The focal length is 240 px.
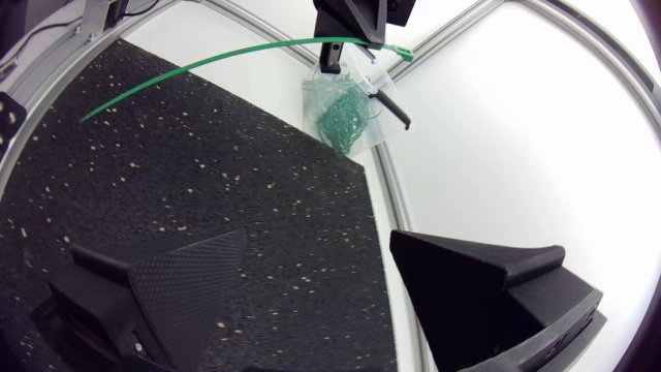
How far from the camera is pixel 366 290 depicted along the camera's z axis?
350 mm

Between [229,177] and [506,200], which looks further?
[506,200]

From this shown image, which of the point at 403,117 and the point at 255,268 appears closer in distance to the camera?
the point at 255,268

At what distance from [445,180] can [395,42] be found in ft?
1.59

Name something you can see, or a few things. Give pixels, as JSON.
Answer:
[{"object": "transparent plastic bin", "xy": [315, 95]}]

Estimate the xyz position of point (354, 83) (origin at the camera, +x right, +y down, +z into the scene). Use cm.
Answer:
(5.7, -15.2, 36.9)

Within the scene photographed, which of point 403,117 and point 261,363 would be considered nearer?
point 261,363

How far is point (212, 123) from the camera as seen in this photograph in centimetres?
31.0

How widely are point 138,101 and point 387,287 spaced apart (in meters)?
0.52

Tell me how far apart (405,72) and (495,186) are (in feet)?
1.65

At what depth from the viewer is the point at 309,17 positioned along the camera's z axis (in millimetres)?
597

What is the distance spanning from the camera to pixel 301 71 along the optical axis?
0.64 m

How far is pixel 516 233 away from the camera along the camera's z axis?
1.094 feet

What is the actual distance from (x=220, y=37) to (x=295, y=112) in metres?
0.27

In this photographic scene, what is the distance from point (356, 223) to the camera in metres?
0.43

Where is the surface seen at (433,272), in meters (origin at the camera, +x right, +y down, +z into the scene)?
(0.036, 0.032, 0.065)

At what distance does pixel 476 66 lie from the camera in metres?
0.52

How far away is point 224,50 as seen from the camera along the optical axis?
43.9 cm
